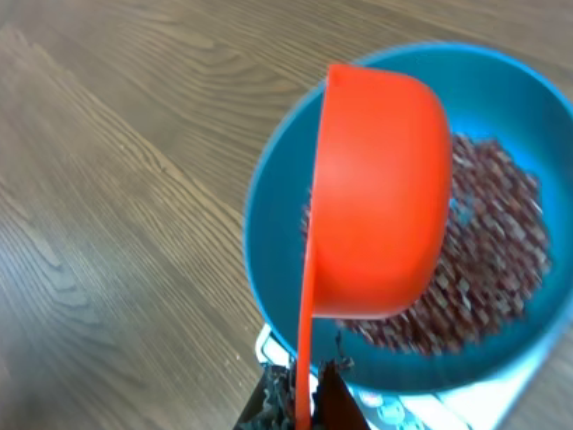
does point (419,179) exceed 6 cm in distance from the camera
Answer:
Yes.
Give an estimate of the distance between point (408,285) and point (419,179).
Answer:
Looks like 2.4 cm.
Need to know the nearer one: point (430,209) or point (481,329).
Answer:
Point (430,209), by the look of it.
